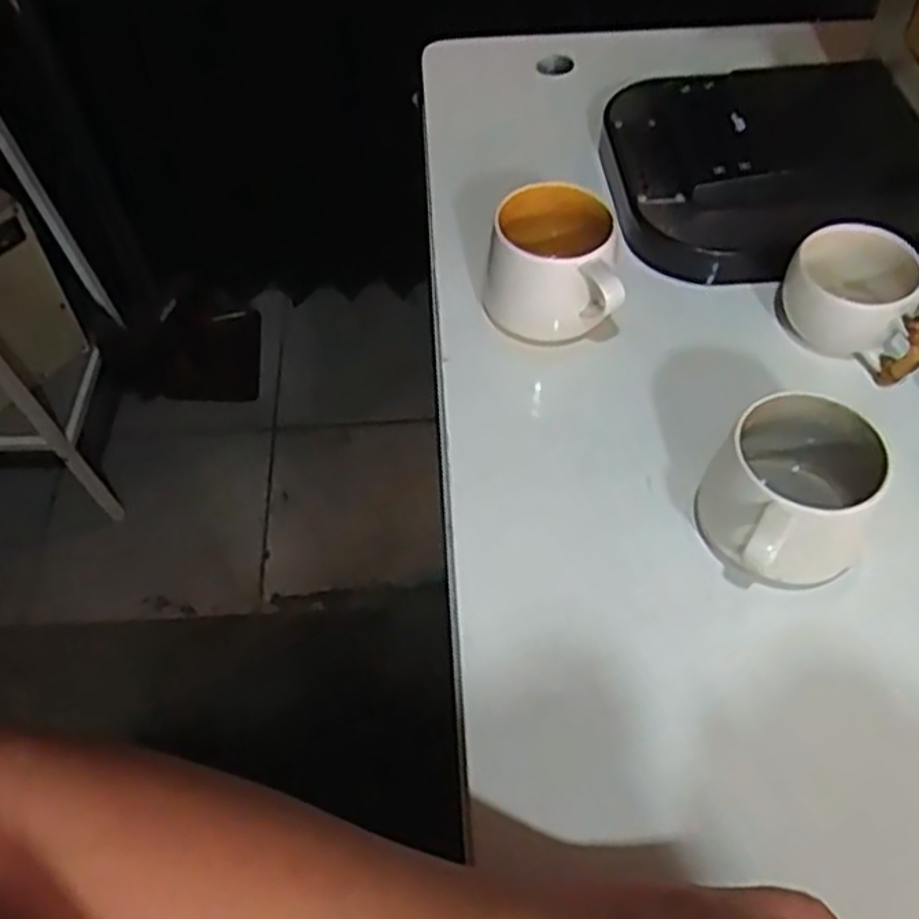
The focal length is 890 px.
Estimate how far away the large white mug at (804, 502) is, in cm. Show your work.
Edges: (834, 400), (755, 578)
Real size ≈ 10.5 cm
Size in the image = √((834 − 755)² + (578 − 400)²) = 195 px
Depth = focal length × real size / size in the image = 890 × 10.5 / 195 = 47.9 cm
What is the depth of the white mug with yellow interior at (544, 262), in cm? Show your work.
Edges: (553, 181), (553, 344)
Real size ≈ 10.7 cm
Size in the image = 344 − 181 = 163 px
Depth = focal length × real size / size in the image = 890 × 10.7 / 163 = 58.4 cm
